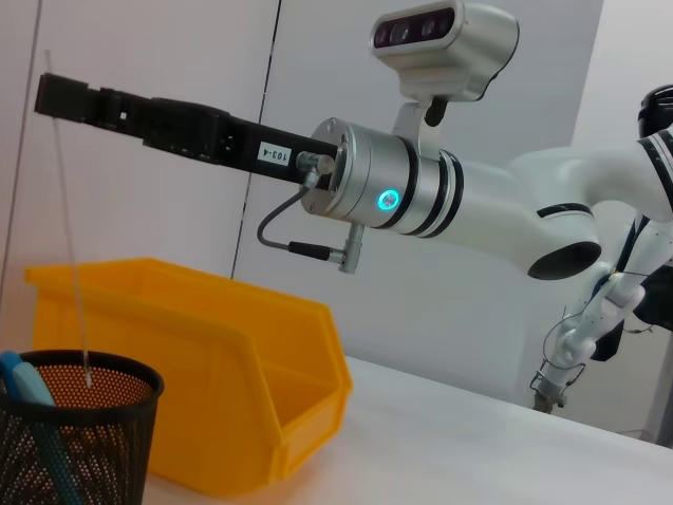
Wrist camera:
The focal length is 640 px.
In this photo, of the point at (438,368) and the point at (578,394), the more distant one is the point at (578,394).
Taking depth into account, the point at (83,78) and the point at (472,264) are 19.4 in apart.
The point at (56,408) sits 11.2 in from the camera.
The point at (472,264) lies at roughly 31.9 in from the camera.
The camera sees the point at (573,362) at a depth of 76.7 in.
